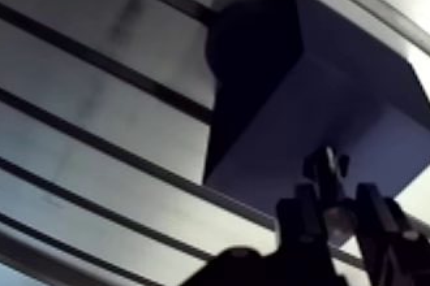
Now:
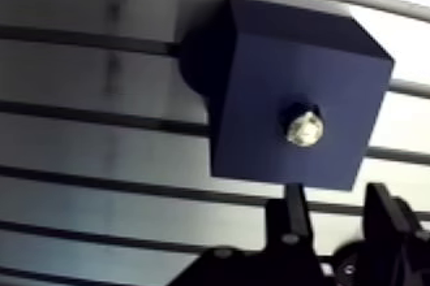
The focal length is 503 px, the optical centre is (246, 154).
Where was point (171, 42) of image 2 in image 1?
[207, 6]
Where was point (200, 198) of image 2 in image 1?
[160, 176]
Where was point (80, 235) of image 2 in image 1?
[22, 172]
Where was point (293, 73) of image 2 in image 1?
[345, 104]
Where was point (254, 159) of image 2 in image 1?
[260, 177]
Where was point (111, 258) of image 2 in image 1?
[48, 206]
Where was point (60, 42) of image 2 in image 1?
out of view
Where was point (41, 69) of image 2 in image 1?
out of view
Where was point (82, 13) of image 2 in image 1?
out of view
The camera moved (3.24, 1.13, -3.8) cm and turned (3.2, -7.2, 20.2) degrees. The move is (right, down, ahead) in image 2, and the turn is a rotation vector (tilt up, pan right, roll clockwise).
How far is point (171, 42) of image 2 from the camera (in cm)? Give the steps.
Same point in image 1: (207, 6)
Lens distortion: too large to triangulate
Depth by eye ≈ 27.9 cm
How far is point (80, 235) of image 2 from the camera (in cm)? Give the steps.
Same point in image 1: (22, 172)
Lens distortion: too large to triangulate
Depth by eye ≈ 35.3 cm
